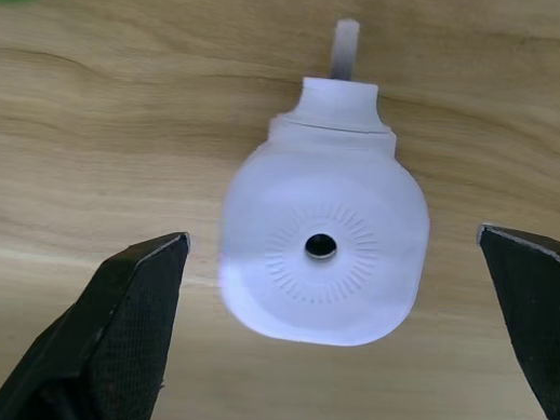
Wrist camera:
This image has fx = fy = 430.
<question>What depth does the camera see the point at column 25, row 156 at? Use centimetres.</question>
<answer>15.7</answer>
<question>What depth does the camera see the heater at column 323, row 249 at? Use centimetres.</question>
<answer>11.1</answer>
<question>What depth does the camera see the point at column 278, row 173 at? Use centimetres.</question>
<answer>10.6</answer>
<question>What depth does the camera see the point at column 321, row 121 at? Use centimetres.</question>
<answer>10.9</answer>
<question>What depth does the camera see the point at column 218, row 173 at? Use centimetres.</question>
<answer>15.5</answer>
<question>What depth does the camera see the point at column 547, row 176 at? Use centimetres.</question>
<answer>14.7</answer>
